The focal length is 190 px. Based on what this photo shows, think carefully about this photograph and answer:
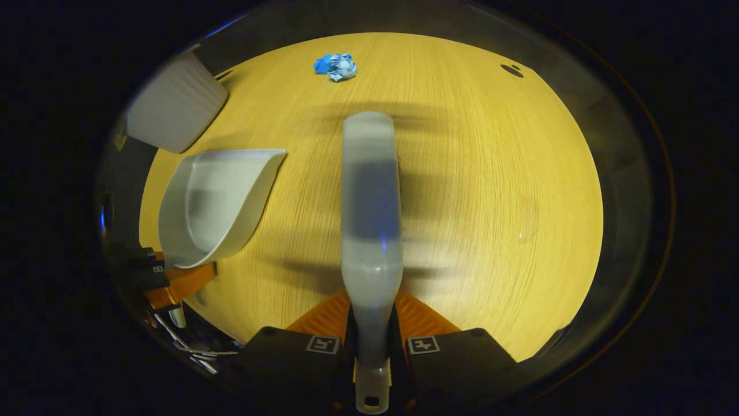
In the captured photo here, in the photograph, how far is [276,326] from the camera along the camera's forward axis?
0.470 feet

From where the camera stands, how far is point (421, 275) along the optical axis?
0.14 metres

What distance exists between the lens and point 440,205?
0.475 feet

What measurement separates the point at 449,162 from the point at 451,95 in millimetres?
112

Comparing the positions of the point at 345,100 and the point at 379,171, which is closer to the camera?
the point at 379,171

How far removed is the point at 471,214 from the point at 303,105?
23.0 cm

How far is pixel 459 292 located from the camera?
5.18 inches

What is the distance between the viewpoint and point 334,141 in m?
0.17

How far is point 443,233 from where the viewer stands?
0.14m

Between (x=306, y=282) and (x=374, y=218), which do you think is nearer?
(x=374, y=218)

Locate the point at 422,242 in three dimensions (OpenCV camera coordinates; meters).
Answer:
(0.041, 0.027, 0.142)

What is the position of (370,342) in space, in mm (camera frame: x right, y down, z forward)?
(0, 93, 90)

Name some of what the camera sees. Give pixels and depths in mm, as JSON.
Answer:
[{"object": "broom", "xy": [372, 202], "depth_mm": 104}]

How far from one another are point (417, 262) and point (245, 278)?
7.07 inches

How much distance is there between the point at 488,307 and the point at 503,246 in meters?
0.07

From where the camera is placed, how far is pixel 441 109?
0.523ft

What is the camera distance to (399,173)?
153 mm
